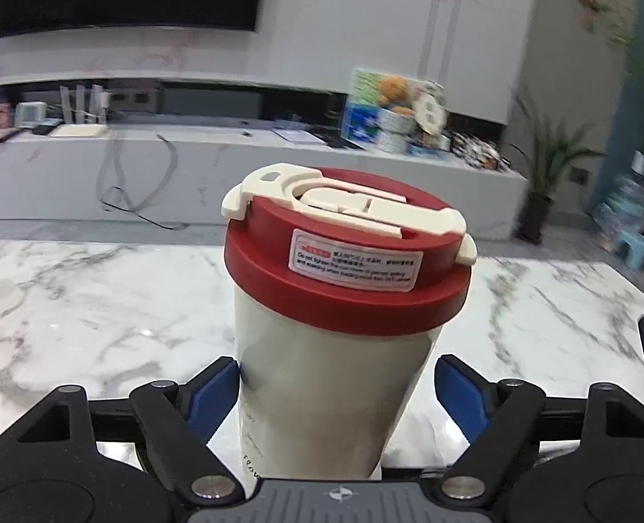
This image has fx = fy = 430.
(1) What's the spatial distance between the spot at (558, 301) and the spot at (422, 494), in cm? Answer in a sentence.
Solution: Between the spot at (558, 301) and the spot at (422, 494), the distance is 52.0 centimeters.
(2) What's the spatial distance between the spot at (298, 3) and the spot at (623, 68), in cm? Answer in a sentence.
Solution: Between the spot at (298, 3) and the spot at (623, 68), the distance is 172.7 centimeters.
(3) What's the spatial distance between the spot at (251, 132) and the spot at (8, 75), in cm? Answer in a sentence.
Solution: Between the spot at (251, 132) and the spot at (8, 75), the distance is 104.3 centimeters.
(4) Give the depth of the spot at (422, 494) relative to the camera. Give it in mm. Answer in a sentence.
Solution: Along the camera's viewing axis, the spot at (422, 494) is 58 millimeters out.
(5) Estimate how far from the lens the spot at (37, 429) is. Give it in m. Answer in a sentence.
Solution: The range from the camera to the spot at (37, 429) is 0.072 meters.
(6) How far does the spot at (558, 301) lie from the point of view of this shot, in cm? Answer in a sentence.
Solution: The distance between the lens and the spot at (558, 301) is 48.9 centimeters.
